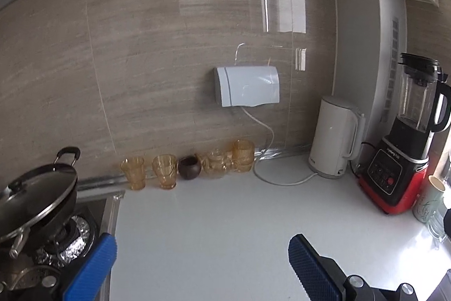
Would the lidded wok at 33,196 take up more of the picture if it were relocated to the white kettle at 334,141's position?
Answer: no
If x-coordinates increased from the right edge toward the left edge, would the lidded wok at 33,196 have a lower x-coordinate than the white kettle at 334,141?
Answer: no
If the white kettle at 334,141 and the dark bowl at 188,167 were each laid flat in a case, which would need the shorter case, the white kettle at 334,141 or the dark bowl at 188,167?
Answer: the dark bowl
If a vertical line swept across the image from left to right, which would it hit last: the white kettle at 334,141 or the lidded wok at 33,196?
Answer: the white kettle
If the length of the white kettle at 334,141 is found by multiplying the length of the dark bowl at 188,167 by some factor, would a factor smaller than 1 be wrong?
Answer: yes
